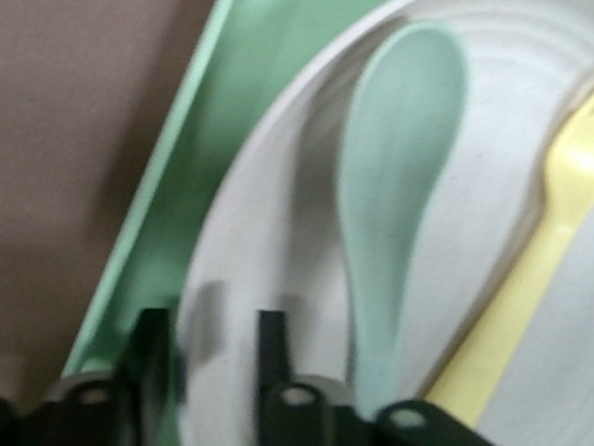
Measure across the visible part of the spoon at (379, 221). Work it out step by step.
True size ~ 7.5 cm
Opposite edges: (353, 332), (426, 22)
Size in the image = sqrt((426 - 353)**2 + (332 - 22)**2) = 318 px
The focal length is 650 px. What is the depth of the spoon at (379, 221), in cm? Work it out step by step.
Depth = focal length * true size / size in the image = 650 * 7.5 / 318 = 15.3 cm
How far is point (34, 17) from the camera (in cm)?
15.2
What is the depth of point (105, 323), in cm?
16.6
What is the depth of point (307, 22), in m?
0.172
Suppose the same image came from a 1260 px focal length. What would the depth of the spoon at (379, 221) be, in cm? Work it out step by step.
Depth = focal length * true size / size in the image = 1260 * 7.5 / 318 = 29.7 cm
